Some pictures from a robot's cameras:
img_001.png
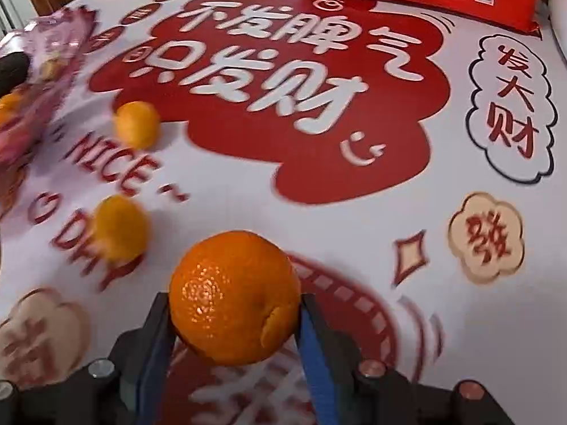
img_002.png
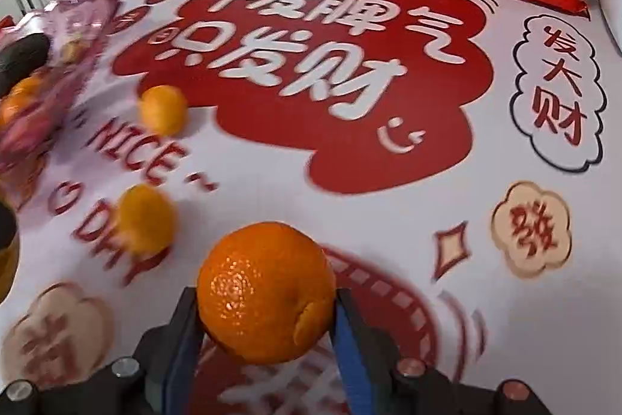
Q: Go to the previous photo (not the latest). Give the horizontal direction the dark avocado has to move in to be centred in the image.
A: Right
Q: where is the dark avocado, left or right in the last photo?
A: Left
